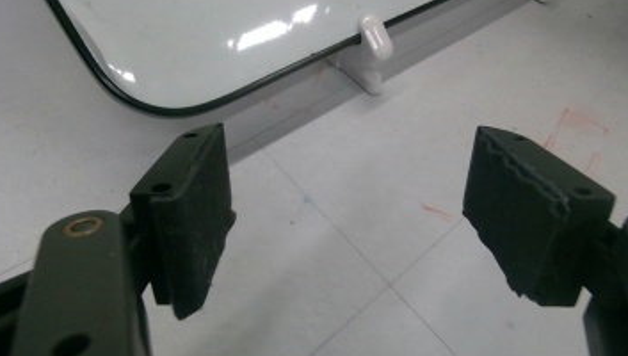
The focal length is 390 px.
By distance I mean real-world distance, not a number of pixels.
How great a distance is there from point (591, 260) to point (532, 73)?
191 mm

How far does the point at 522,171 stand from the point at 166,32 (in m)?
0.130

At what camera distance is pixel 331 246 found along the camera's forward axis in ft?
0.516

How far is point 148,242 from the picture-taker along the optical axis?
0.080 meters

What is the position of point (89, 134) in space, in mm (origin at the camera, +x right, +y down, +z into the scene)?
(-103, -20, 181)

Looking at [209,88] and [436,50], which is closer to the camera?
[209,88]

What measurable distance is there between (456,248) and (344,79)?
0.359 feet

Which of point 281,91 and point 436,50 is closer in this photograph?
point 281,91

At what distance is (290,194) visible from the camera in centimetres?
17.0

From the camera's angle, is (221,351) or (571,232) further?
(221,351)

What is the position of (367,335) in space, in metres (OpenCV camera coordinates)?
(0.019, 0.057, 0.138)

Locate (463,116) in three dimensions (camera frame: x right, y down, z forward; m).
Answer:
(0.080, -0.033, 0.205)

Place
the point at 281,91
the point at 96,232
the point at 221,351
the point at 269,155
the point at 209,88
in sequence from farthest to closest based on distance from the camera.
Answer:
the point at 281,91 → the point at 269,155 → the point at 209,88 → the point at 221,351 → the point at 96,232

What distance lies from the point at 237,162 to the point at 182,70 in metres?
0.047

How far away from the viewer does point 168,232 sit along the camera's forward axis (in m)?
0.078

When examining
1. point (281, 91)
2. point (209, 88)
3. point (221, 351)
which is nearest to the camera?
point (221, 351)

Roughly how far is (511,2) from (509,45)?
0.052m

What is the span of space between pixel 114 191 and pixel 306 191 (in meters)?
0.081

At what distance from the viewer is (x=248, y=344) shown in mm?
133

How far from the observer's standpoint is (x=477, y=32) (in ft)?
0.817

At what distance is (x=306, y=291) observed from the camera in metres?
0.146

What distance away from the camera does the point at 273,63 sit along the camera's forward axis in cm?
16.6

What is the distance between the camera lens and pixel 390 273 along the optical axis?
0.152 metres
